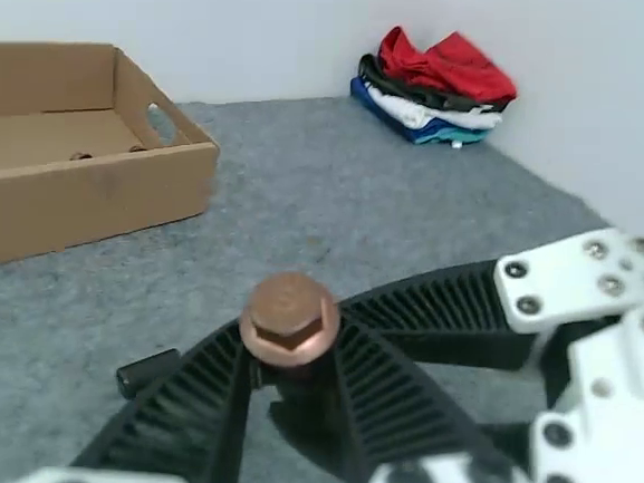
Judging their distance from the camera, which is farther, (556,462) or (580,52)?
(580,52)

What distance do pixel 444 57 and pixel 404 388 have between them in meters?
0.719

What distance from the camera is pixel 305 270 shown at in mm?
407

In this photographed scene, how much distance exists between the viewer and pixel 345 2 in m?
0.629

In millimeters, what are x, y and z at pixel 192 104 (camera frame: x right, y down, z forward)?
(-150, -159, 579)

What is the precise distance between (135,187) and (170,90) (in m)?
0.243

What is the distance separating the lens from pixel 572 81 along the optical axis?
25.18 inches

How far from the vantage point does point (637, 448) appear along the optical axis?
94 millimetres

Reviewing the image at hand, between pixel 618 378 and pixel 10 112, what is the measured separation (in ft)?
1.662

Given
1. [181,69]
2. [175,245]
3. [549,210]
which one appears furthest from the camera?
[549,210]

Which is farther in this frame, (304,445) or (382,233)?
(382,233)

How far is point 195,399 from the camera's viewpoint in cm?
8.7

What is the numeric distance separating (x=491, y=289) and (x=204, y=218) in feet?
1.068

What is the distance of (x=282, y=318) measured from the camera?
0.341 feet

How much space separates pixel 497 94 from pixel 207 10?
392 mm

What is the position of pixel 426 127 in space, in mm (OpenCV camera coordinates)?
(136, -148, 654)

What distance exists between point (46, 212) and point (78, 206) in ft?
0.066

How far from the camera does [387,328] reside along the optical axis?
13.2cm

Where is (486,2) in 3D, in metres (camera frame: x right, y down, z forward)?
(0.227, -0.331, 0.700)

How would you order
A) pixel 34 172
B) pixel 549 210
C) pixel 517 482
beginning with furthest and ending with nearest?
pixel 549 210, pixel 34 172, pixel 517 482

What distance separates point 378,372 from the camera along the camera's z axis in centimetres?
9.6

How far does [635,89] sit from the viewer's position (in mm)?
587

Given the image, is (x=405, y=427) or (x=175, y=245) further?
(x=175, y=245)
